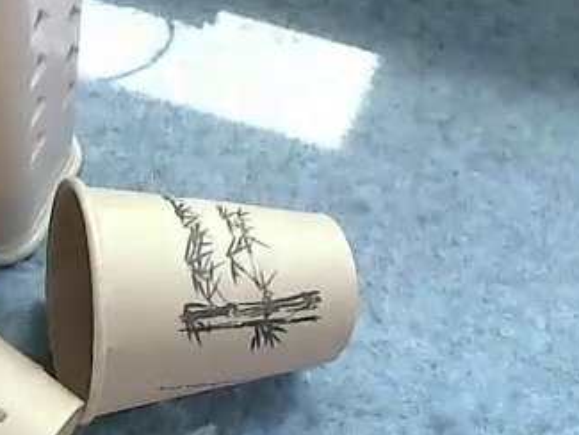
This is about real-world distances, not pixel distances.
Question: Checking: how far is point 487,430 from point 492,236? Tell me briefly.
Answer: Straight-line distance, point 487,430 to point 492,236: 9.6 centimetres.

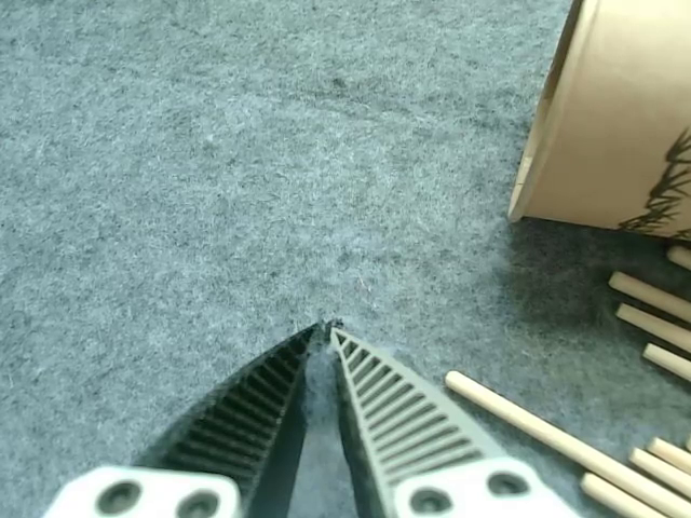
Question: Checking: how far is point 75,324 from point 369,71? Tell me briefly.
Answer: Straight-line distance, point 75,324 to point 369,71: 15.3 centimetres.

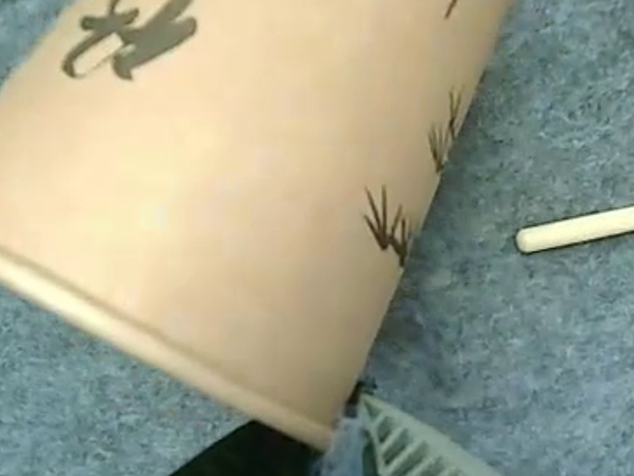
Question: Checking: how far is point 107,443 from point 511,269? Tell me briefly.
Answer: Straight-line distance, point 107,443 to point 511,269: 11.4 centimetres.

